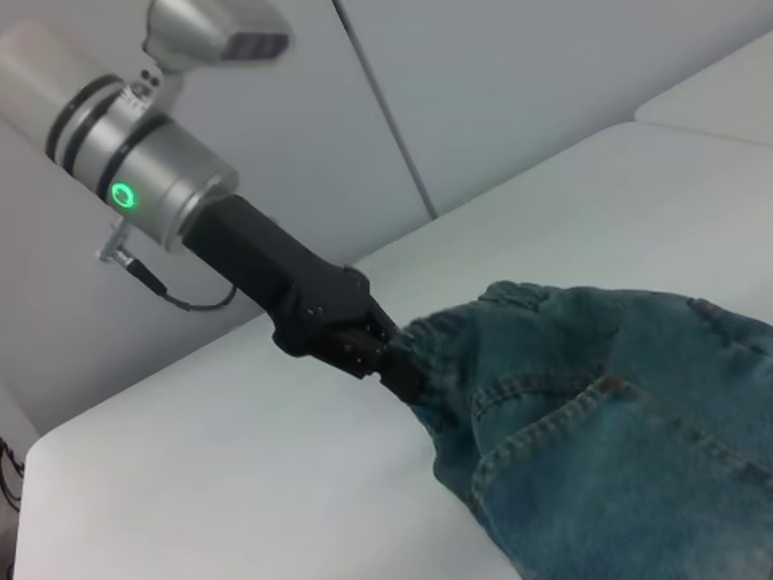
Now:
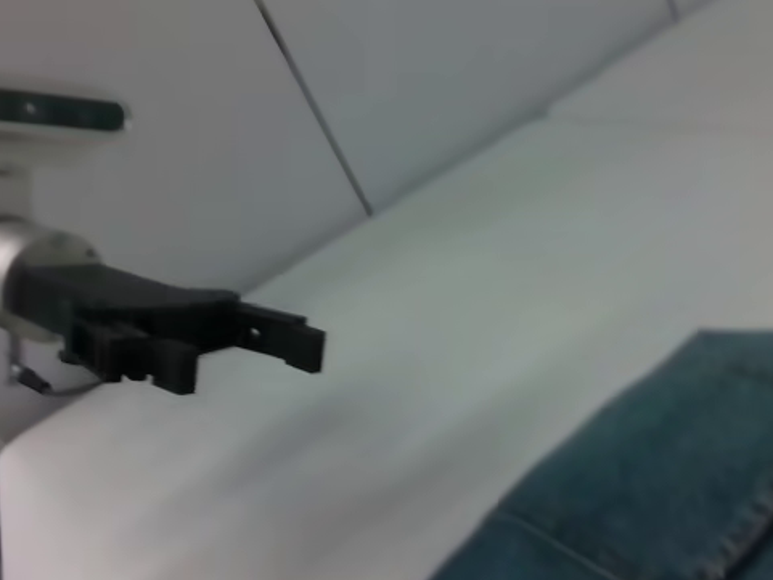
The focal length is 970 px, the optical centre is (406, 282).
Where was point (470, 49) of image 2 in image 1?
[552, 44]
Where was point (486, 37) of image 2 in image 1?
[570, 32]
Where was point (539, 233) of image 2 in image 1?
[614, 261]
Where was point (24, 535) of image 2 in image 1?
[42, 548]
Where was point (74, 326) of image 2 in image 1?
moved
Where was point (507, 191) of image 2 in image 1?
[581, 206]
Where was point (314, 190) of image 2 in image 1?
[373, 188]
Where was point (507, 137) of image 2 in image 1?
[586, 141]
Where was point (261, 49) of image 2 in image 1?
[325, 35]
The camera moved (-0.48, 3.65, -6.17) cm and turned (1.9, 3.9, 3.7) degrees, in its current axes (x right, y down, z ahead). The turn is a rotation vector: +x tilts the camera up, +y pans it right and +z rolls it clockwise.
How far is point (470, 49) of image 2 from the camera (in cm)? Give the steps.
In image 1: (552, 44)
Lens distortion: small
Without the rotation = (552, 44) rotated by (-1.9, -3.9, -3.7) degrees = (470, 73)
Shift in y = 73 - 49 = 24 px
Pixels from centre = 73 - 282 = -209 px
Depth = (focal length * move down - pixels from centre * move ahead) / shift = (970 * 3.65 - (-209) * (-6.17)) / 24 = (3540.5 - 1289.53) / 24 = 2250.97 / 24 = 93.8 cm
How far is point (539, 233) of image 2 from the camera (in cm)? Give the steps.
In image 1: (614, 261)
Lens distortion: small
Without the rotation = (614, 261) rotated by (-1.9, -3.9, -3.7) degrees = (545, 282)
Shift in y = 282 - 233 = 49 px
Pixels from centre = 282 - 282 = 0 px
Depth = (focal length * move down - pixels from centre * move ahead) / shift = (970 * 3.65 - 0 * (-6.17)) / 49 = (3540.5 - 0) / 49 = 3540.5 / 49 = 72.3 cm
